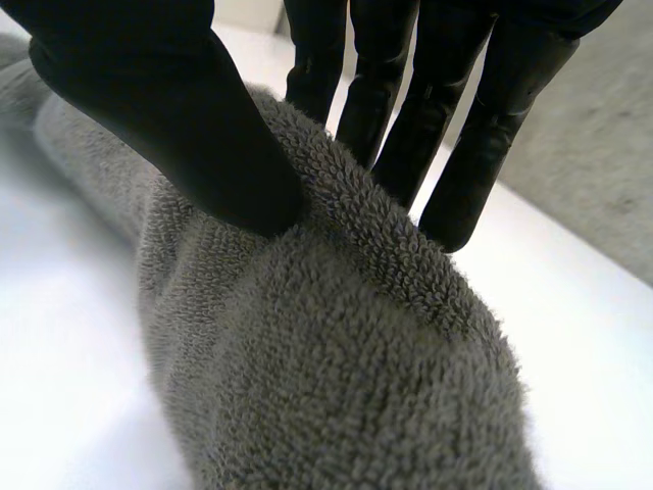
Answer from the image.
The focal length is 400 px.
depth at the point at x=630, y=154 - 54.3 cm
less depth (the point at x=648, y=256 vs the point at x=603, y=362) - the point at x=603, y=362
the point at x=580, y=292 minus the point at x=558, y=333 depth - 7.3 cm
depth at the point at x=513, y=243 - 52.6 cm
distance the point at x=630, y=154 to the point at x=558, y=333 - 30.4 cm
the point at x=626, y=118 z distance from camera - 53.6 cm
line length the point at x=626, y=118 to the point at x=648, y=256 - 19.2 cm
